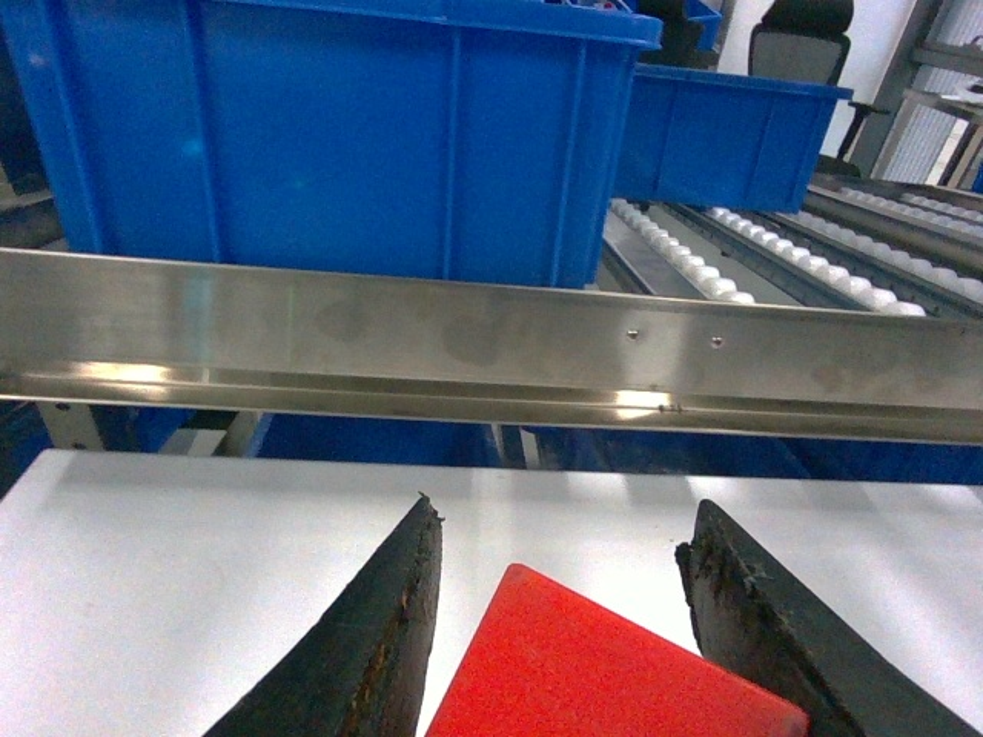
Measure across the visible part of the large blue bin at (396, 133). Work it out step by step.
Actual size ≈ 31.7 cm
Endpoints: (28, 107), (618, 149)
Size in the image = √((618 - 28)² + (149 - 107)²) = 591 px
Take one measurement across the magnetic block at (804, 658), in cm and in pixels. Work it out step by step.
Actual size ≈ 1.2 cm
Endpoints: (775, 693), (840, 619)
Size in the image = √((840 - 775)² + (693 - 619)²) = 98 px
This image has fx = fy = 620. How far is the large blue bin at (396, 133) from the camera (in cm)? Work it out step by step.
Distance = focal length × actual size / size in the image = 620 × 31.7 / 591 = 33.3 cm
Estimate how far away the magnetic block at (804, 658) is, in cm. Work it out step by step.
Distance = focal length × actual size / size in the image = 620 × 1.2 / 98 = 7.6 cm
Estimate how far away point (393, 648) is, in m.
0.071
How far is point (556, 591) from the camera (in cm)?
7.6
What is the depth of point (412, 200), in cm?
35.8
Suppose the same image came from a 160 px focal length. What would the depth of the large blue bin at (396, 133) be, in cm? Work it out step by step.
Distance = focal length × actual size / size in the image = 160 × 31.7 / 591 = 8.6 cm
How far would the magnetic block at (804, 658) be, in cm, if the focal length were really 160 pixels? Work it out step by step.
Distance = focal length × actual size / size in the image = 160 × 1.2 / 98 = 2.0 cm
